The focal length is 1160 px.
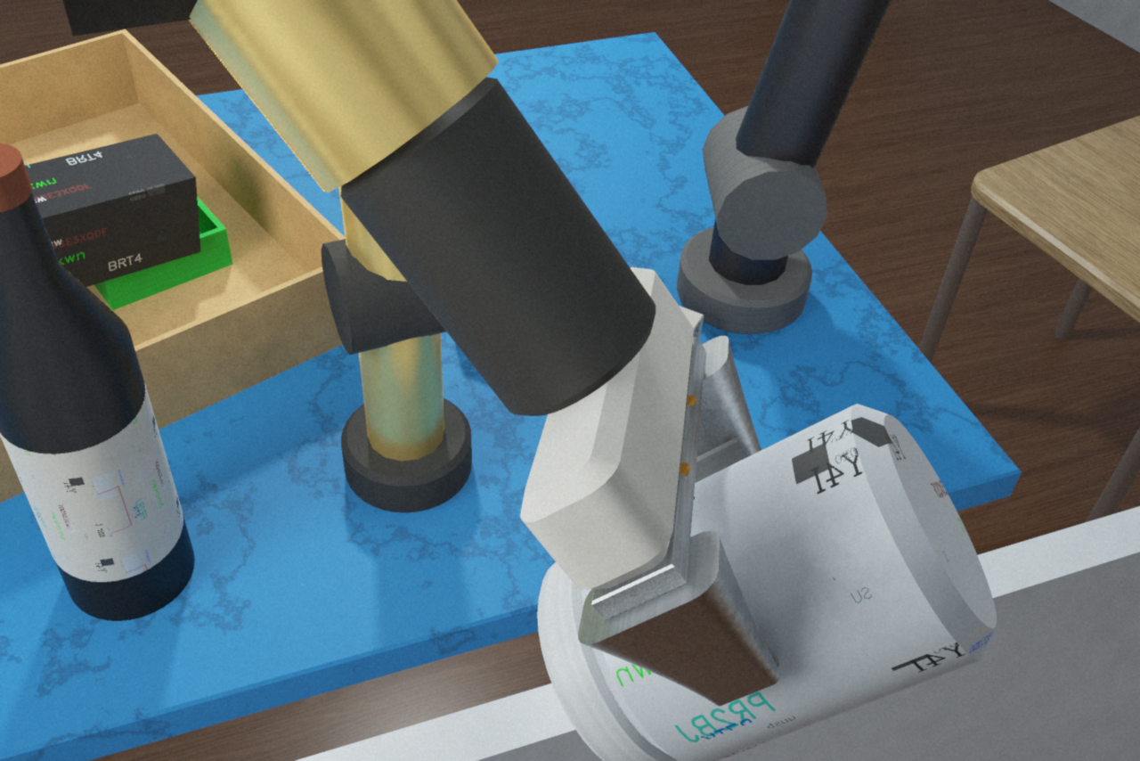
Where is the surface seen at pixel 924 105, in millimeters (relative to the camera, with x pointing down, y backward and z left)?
(-643, -2723, -830)

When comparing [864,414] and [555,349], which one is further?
[864,414]

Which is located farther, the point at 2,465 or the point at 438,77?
the point at 2,465

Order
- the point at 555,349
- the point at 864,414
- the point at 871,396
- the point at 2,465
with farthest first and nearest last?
the point at 871,396, the point at 2,465, the point at 864,414, the point at 555,349

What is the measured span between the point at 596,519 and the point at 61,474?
45.0cm

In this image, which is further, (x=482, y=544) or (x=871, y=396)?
(x=871, y=396)

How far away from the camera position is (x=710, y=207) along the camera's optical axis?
1.028m

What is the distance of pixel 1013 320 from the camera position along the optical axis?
2.184m

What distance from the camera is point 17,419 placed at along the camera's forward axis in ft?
1.893

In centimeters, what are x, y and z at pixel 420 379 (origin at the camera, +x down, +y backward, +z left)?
(-0.1, -70.9, 9.1)

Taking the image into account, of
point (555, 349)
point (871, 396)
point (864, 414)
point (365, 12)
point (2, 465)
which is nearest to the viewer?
point (365, 12)

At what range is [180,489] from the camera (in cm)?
77.2

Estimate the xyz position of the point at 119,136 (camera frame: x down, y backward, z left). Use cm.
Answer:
(-22.1, -105.6, 40.9)

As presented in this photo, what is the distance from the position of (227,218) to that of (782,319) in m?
0.467

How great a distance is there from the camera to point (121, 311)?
89.0 centimetres

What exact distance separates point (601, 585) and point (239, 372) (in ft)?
2.050

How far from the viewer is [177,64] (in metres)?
2.690

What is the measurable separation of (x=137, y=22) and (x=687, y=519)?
16.1cm

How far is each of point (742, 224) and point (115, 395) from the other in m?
0.451

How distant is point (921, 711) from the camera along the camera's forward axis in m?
0.518

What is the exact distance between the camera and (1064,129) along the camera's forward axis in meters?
2.677

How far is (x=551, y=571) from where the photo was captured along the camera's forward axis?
0.333 metres

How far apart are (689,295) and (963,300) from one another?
146.4 cm
